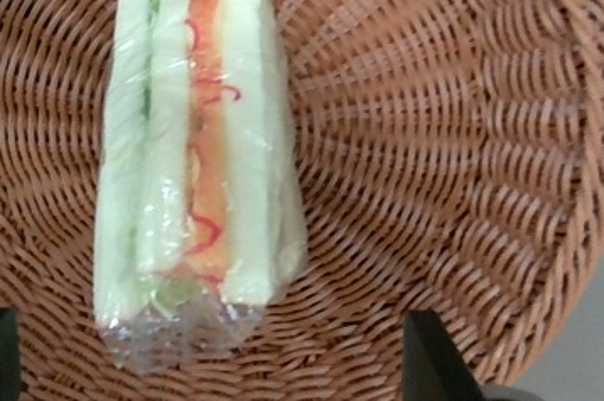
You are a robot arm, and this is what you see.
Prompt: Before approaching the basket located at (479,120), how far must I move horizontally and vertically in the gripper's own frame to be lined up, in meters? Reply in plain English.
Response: In the gripper's own frame, pointing the fingers straight at the basket located at (479,120) calls for a shift of 0.103 meters to the right and 0.029 meters up.

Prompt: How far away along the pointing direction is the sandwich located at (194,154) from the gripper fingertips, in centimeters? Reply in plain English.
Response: Moving straight along its axis, the tool tip reaches the level of the sandwich located at (194,154) after 2.5 centimeters.

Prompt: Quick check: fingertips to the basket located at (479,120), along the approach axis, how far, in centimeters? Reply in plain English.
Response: In the pointing direction, the distance still to close between the jaws and the basket located at (479,120) is 11.6 centimeters.

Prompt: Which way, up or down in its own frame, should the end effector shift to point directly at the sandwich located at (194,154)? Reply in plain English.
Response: In the gripper's frame, pointing straight at the sandwich located at (194,154) requires the gripper to move up.

